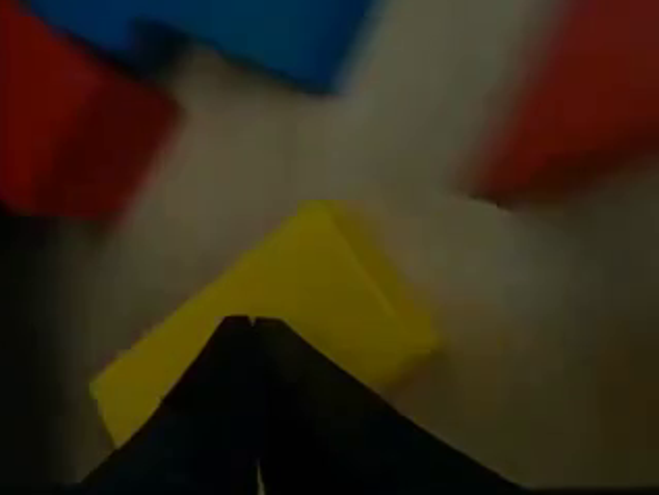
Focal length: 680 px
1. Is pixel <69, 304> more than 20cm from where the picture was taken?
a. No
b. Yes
a. No
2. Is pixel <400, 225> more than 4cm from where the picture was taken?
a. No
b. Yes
b. Yes
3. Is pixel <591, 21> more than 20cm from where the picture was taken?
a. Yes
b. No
b. No
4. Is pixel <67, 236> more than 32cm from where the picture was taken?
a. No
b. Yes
a. No
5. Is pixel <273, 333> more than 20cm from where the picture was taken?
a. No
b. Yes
a. No
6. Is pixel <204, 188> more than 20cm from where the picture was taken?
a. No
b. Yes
a. No
